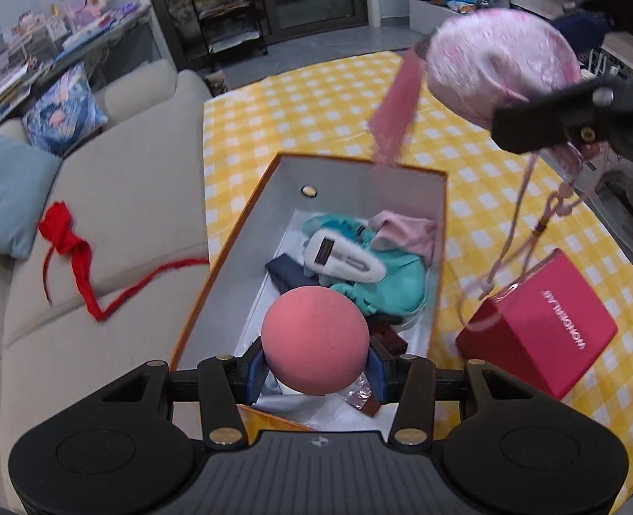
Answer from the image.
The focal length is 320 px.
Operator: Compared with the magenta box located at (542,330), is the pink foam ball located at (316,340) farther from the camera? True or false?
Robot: false
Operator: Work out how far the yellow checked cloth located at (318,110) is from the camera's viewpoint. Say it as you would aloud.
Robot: sixty-five centimetres
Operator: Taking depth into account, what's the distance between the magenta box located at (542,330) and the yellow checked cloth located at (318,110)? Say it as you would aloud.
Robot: sixty-one centimetres
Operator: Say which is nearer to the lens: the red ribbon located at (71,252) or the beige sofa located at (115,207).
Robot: the red ribbon
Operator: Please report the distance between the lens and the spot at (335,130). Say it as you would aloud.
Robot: fifty-nine centimetres
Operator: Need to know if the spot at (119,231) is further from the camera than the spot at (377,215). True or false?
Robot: true
